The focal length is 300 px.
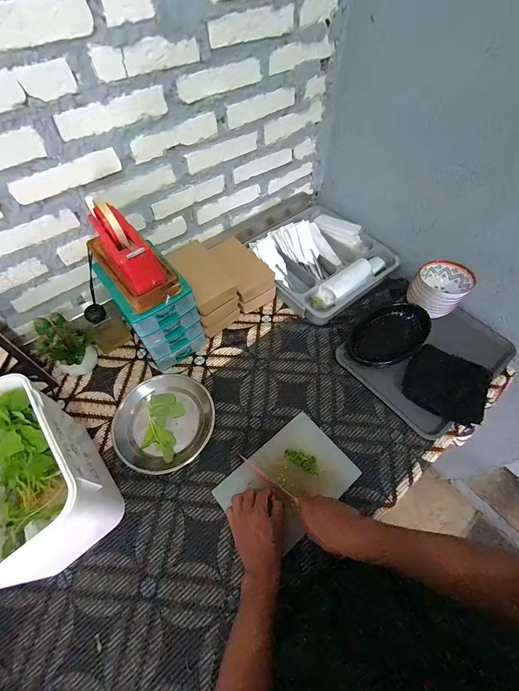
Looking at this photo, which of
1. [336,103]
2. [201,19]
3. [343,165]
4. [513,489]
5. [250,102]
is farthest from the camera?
[513,489]

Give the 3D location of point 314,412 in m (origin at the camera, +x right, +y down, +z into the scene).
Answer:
(0.121, 0.147, 0.670)

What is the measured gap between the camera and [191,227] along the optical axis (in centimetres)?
78.6

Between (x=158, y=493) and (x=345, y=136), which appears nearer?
(x=158, y=493)

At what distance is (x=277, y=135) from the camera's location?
752 mm

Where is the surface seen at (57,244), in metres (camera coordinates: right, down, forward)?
(-0.397, -0.198, 0.597)

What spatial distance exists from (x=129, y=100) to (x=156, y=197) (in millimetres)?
174

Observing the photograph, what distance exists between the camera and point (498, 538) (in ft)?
3.908

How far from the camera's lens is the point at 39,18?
0.399 meters

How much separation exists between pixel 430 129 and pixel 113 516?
1.017m

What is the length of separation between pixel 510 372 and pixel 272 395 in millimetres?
569

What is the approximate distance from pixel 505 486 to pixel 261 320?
119.5 cm

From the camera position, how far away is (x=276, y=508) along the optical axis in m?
0.538

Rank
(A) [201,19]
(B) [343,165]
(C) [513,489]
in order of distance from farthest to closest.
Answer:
(C) [513,489], (B) [343,165], (A) [201,19]

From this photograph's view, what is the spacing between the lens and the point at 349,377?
704 millimetres

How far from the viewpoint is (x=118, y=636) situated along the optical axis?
47.9 cm

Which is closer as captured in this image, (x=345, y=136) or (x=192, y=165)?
(x=192, y=165)

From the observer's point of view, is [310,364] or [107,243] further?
[310,364]

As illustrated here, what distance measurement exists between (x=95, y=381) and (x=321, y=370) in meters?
0.538

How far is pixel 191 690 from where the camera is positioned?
1.470ft

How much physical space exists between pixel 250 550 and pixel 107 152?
72.2 cm

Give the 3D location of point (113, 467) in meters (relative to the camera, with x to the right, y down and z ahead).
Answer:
(-0.297, 0.248, 0.619)

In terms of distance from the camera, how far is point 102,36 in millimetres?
446
